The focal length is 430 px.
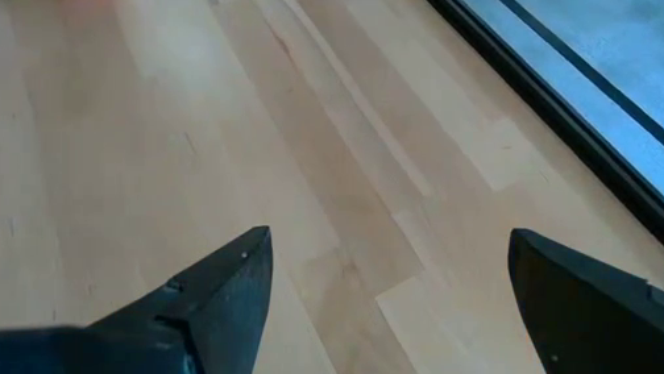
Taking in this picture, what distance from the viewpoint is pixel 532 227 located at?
34.7cm

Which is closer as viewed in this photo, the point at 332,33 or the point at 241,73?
the point at 241,73

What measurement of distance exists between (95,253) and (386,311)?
21.6cm

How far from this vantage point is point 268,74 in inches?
16.81

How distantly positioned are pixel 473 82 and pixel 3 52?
1.530ft

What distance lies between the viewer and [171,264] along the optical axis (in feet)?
1.050

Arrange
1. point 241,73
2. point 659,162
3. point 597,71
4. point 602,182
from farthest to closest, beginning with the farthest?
point 597,71 > point 659,162 > point 241,73 > point 602,182

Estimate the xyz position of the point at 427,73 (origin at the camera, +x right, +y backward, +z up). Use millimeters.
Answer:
(100, -438, 119)

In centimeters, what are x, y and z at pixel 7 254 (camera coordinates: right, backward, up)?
(-23.3, -31.9, -4.9)

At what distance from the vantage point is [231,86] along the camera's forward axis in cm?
41.7

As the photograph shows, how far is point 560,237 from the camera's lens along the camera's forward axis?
0.342 metres

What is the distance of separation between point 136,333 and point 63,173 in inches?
14.01

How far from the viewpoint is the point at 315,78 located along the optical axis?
428 millimetres

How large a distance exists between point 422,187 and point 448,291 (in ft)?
0.300

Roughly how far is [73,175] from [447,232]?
306 mm

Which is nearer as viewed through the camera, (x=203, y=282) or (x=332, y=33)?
(x=203, y=282)

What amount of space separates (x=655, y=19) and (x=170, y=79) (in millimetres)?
2393

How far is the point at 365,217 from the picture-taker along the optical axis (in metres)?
0.346

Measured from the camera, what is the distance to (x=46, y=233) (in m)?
0.329

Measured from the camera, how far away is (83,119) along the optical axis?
0.388 m

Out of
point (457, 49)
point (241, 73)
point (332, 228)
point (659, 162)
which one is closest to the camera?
point (332, 228)

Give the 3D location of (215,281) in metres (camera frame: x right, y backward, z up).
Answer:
(-0.020, -0.075, -0.016)

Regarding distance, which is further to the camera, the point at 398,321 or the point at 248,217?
the point at 248,217
